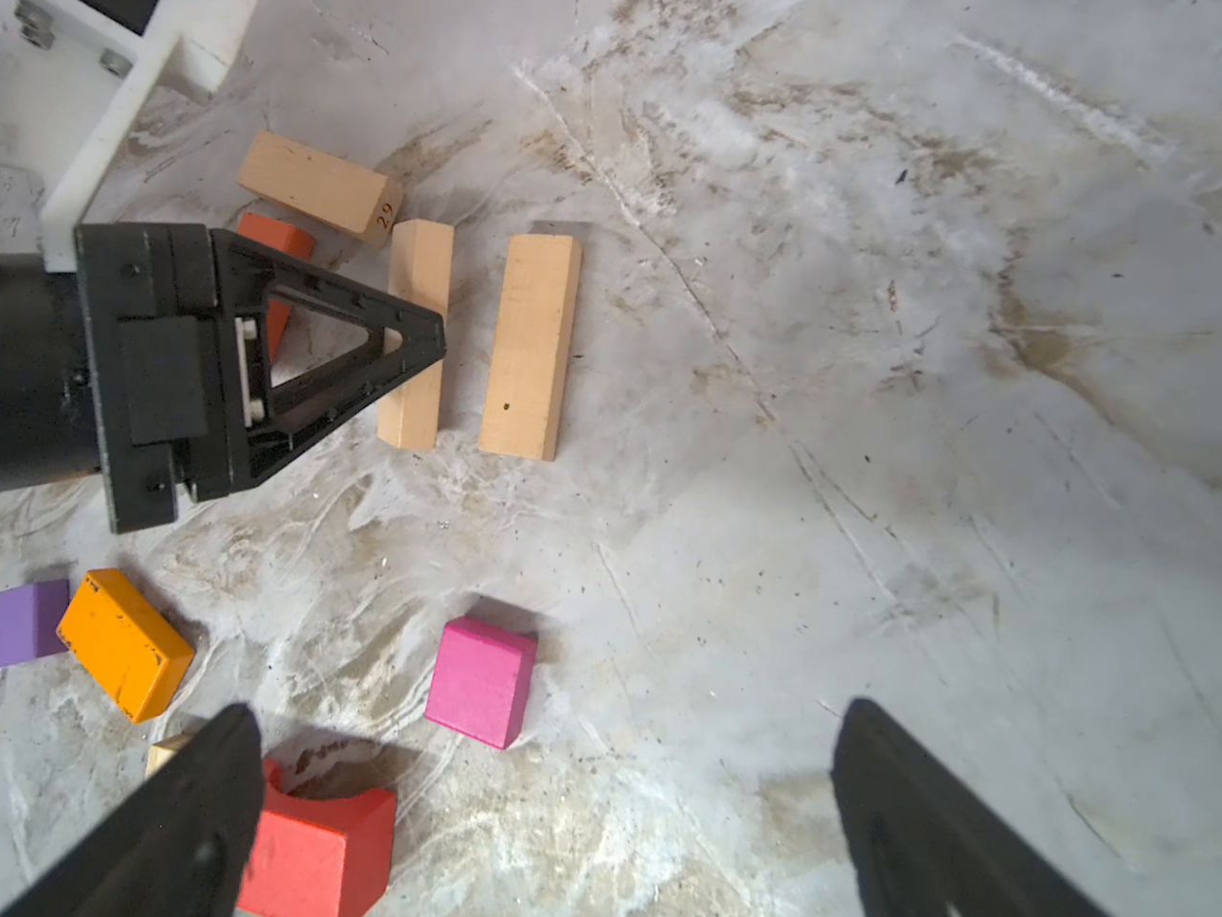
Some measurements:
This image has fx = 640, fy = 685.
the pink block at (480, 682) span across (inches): 1.3
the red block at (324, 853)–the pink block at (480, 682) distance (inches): 2.6
